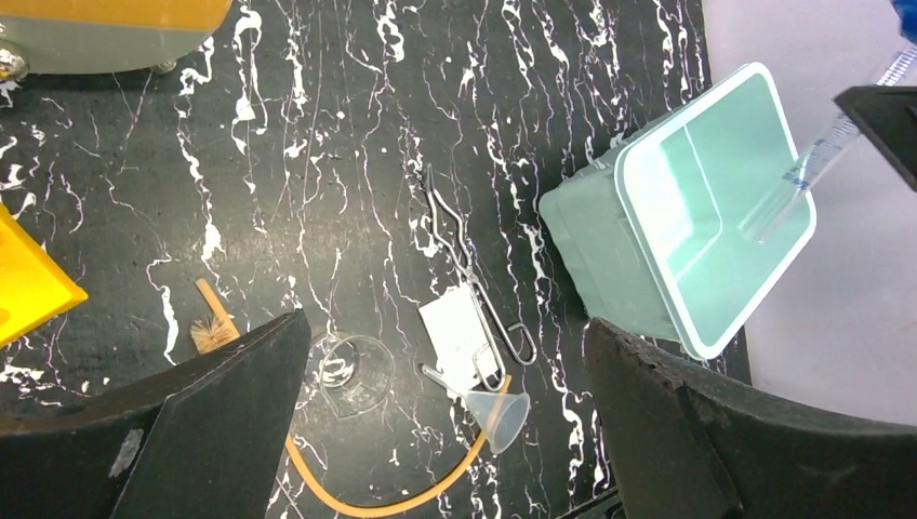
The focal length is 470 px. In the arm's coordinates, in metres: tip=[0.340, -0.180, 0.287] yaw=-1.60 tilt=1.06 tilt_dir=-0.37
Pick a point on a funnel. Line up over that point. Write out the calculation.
Funnel: pixel (497, 410)
Where the gripper would land: (275, 308)
Error right in the picture ≈ 0.198 m
Error up in the picture ≈ -0.095 m
Picture right, in the arm's axes = (cos(yaw), sin(yaw)) = (cos(-1.60), sin(-1.60)) = (-0.029, -1.000)
Picture up, in the arm's axes = (-sin(yaw), cos(yaw)) = (1.000, -0.029)
Move = error right × picture right + error up × picture up = 0.198 × (-0.029, -1.000) + (-0.095) × (1.000, -0.029) = (-0.101, -0.195) m
Goal = tip + move = (0.340, -0.180) + (-0.101, -0.195) = (0.239, -0.375) m
Distance to move = √((-0.101)² + (-0.195)²) = 0.220 m
Already lined up (within 0.02 m)? 0.220 ≥ 0.02, so no
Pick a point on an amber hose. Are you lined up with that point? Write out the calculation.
Amber hose: pixel (208, 294)
Where the gripper would land: (275, 308)
Error right in the picture ≈ -0.049 m
Error up in the picture ≈ 0.011 m
Picture right, in the arm's axes = (cos(yaw), sin(yaw)) = (cos(-1.60), sin(-1.60)) = (-0.029, -1.000)
Picture up, in the arm's axes = (-sin(yaw), cos(yaw)) = (1.000, -0.029)
Move = error right × picture right + error up × picture up = -0.049 × (-0.029, -1.000) + 0.011 × (1.000, -0.029) = (0.012, 0.049) m
Goal = tip + move = (0.340, -0.180) + (0.012, 0.049) = (0.352, -0.131) m
Distance to move = √(0.012² + 0.049²) = 0.050 m
Lined up (within 0.02 m)? 0.050 ≥ 0.02, so no
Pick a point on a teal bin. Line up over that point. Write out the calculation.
Teal bin: pixel (635, 226)
Where the gripper would land: (275, 308)
Error right in the picture ≈ 0.266 m
Error up in the picture ≈ 0.072 m
Picture right, in the arm's axes = (cos(yaw), sin(yaw)) = (cos(-1.60), sin(-1.60)) = (-0.029, -1.000)
Picture up, in the arm's axes = (-sin(yaw), cos(yaw)) = (1.000, -0.029)
Move = error right × picture right + error up × picture up = 0.266 × (-0.029, -1.000) + 0.072 × (1.000, -0.029) = (0.064, -0.268) m
Goal = tip + move = (0.340, -0.180) + (0.064, -0.268) = (0.404, -0.448) m
Distance to move = √(0.064² + (-0.268)²) = 0.276 m
Already lined up (within 0.02 m)? 0.276 ≥ 0.02, so no
